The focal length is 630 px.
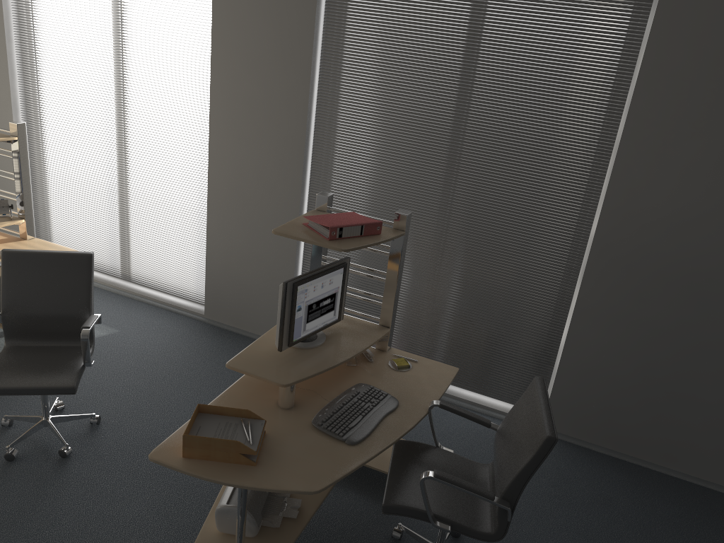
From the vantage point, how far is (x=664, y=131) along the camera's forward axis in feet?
11.4

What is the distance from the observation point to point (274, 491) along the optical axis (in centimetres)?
251

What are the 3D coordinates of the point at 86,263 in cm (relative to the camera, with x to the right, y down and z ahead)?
(-160, -5, 364)

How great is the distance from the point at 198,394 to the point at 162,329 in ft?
3.17

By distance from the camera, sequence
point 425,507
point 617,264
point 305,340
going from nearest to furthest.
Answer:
point 425,507
point 305,340
point 617,264

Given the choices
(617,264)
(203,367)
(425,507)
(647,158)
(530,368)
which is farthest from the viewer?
(203,367)

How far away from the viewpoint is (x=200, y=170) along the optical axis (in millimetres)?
4877

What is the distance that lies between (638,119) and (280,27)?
233 centimetres

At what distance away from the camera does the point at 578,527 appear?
11.6ft

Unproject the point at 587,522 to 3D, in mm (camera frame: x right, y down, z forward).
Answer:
(1285, 1430, 3578)

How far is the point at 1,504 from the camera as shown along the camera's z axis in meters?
3.20

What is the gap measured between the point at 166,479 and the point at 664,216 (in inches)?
126

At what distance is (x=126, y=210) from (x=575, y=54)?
146 inches

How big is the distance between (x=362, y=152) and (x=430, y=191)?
544mm

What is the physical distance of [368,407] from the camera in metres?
3.06

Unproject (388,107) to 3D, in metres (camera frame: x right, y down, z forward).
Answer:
(0.17, -1.08, 4.14)

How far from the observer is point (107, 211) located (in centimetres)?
540

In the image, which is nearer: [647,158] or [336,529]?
[336,529]

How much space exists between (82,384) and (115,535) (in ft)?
4.61

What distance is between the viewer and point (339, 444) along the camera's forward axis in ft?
9.21

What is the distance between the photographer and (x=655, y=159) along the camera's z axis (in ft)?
11.6

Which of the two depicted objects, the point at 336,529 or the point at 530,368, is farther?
the point at 530,368
